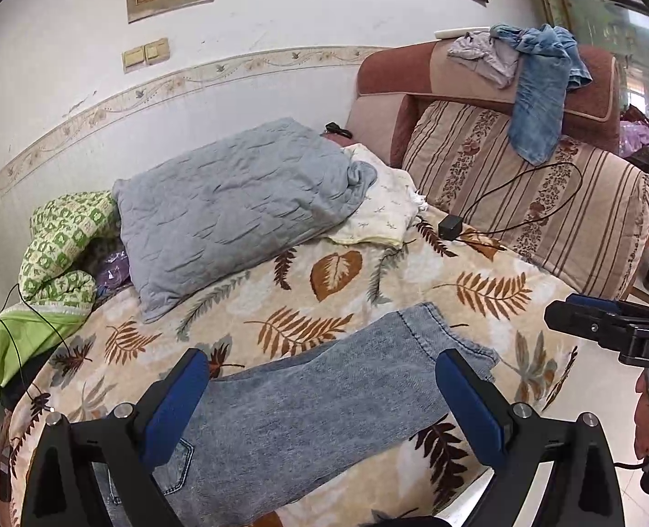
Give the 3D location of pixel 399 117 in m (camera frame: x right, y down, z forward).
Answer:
(0.266, -0.522, 0.883)

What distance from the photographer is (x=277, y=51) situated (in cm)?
85.2

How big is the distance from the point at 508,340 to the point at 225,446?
429 millimetres

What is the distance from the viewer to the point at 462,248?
0.57 metres

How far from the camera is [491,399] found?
72mm

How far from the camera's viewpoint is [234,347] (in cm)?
44.6

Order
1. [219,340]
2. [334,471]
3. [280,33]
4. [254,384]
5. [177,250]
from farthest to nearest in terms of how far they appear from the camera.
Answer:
[280,33] > [177,250] > [219,340] > [254,384] > [334,471]

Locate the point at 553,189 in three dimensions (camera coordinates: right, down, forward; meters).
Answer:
(0.519, -0.173, 0.463)

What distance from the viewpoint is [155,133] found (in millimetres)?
776

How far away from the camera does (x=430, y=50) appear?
27.33 inches

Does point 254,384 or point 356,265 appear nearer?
point 254,384

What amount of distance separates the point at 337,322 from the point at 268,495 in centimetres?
29.6

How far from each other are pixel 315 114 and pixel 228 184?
0.62m

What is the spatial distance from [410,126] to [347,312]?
29.28 inches

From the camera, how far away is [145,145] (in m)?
0.77

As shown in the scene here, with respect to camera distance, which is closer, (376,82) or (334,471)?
(334,471)

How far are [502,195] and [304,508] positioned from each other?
72.4 centimetres

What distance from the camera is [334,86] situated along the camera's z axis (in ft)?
3.38

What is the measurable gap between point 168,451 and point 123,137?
1043 mm

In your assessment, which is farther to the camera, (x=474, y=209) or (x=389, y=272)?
(x=474, y=209)

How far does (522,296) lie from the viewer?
0.42 meters

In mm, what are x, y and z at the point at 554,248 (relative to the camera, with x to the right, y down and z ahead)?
(496, -36, 455)

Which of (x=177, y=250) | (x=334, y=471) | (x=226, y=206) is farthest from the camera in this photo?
(x=226, y=206)
